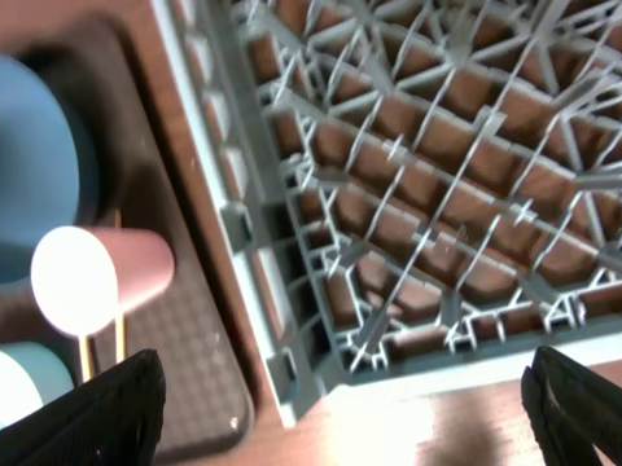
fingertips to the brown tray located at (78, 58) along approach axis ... 0.338 metres
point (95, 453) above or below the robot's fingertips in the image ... below
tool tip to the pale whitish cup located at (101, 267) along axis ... 0.186 metres
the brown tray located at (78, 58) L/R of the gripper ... left
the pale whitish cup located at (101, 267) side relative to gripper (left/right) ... left
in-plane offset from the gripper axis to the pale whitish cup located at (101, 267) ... 0.169 metres left, 0.076 metres down
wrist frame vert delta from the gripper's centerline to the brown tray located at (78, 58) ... 0.057 metres up
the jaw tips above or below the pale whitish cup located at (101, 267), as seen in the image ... below
